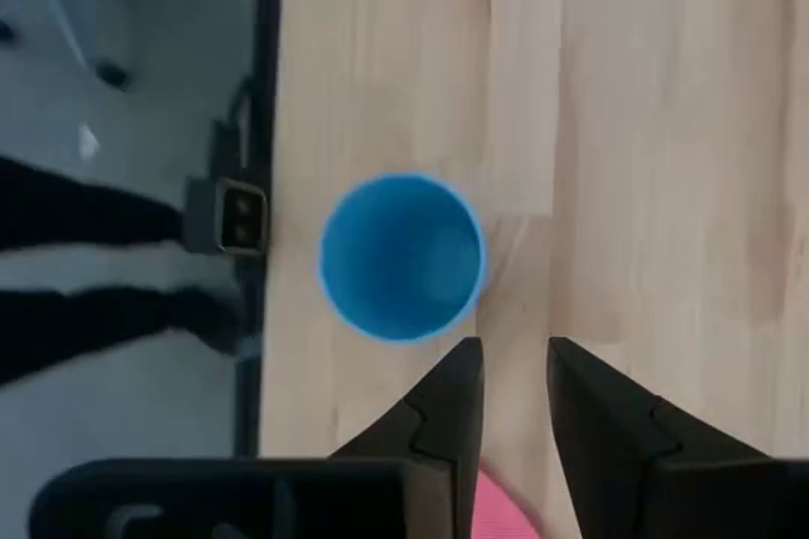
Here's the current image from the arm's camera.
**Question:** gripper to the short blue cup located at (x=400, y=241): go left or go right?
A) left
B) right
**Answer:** A) left

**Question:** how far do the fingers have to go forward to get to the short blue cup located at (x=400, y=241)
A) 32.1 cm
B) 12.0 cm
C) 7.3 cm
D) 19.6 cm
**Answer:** D) 19.6 cm

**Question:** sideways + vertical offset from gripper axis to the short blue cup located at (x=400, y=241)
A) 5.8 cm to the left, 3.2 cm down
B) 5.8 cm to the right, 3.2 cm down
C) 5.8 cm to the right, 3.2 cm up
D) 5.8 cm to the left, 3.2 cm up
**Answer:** A) 5.8 cm to the left, 3.2 cm down

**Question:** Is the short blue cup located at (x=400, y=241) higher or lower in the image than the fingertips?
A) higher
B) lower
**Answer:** A) higher

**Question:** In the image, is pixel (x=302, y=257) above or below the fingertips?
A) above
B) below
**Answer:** A) above

